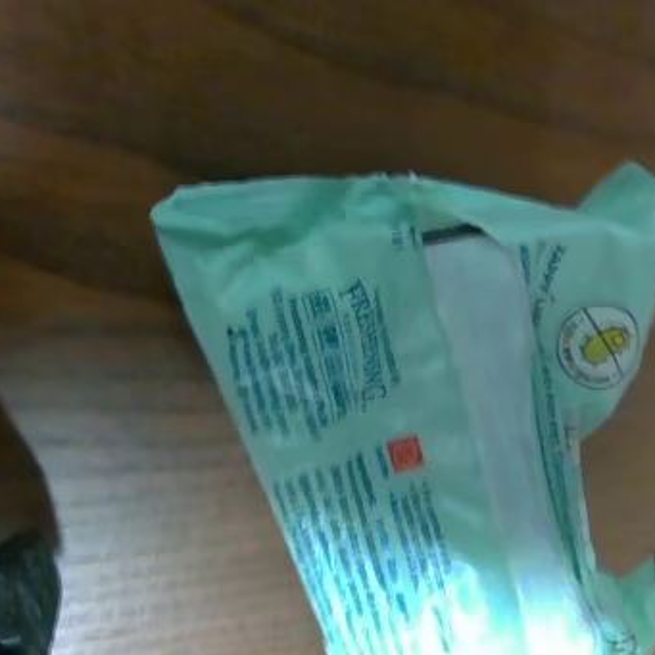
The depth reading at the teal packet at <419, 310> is 3.6 inches.
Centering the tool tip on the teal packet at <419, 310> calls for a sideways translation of 0.5 inches to the right.
